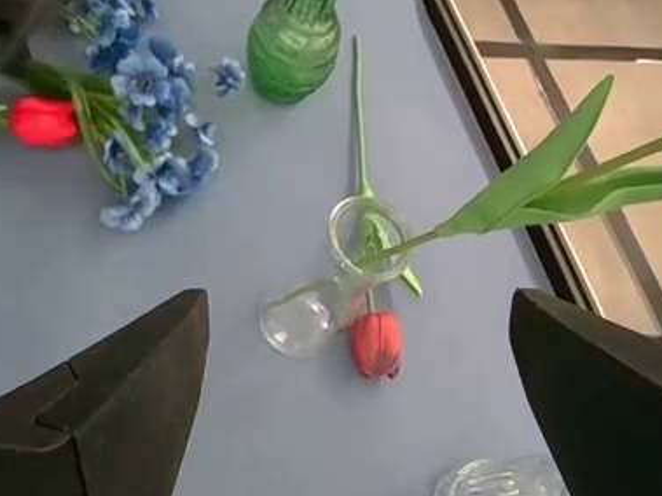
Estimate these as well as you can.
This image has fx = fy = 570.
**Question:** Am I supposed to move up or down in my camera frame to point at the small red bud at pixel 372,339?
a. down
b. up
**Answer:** a

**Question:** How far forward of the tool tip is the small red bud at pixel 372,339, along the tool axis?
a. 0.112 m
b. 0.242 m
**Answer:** b

